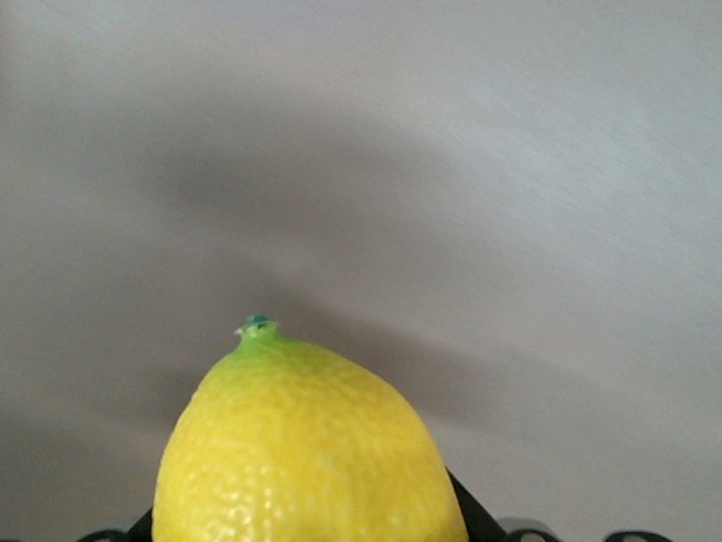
the spot at x=170, y=490 depth: 10.5cm.
d(the spot at x=280, y=507, the spot at x=237, y=352): 4.3cm.
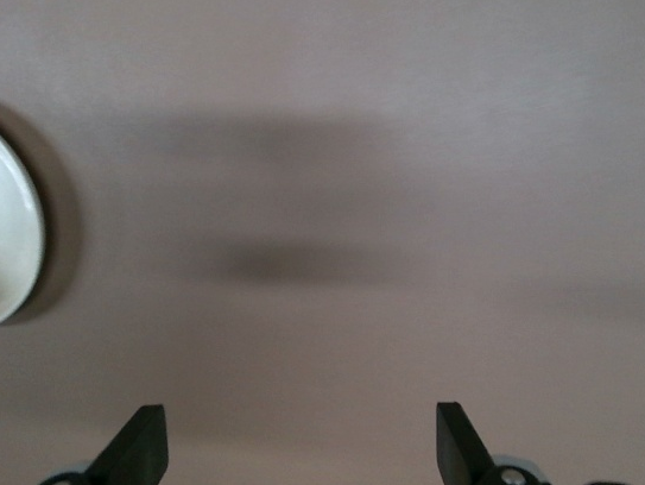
the spot at x=220, y=442 depth: 40.7cm.
d(the spot at x=260, y=246, the spot at x=614, y=6): 28.5cm.
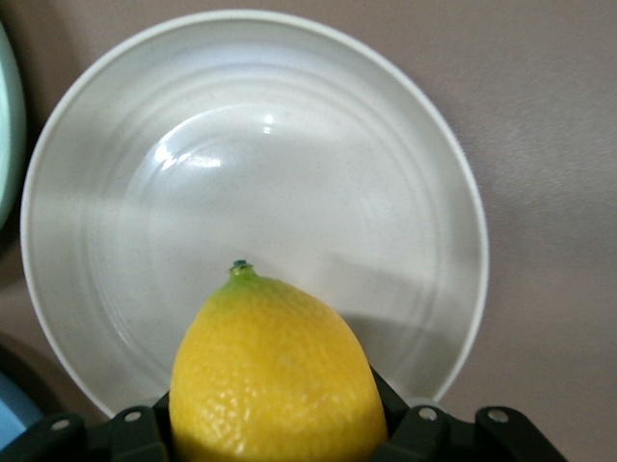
the spot at x=345, y=361 depth: 10.7cm.
d(the spot at x=248, y=62, the spot at x=236, y=180): 4.9cm.
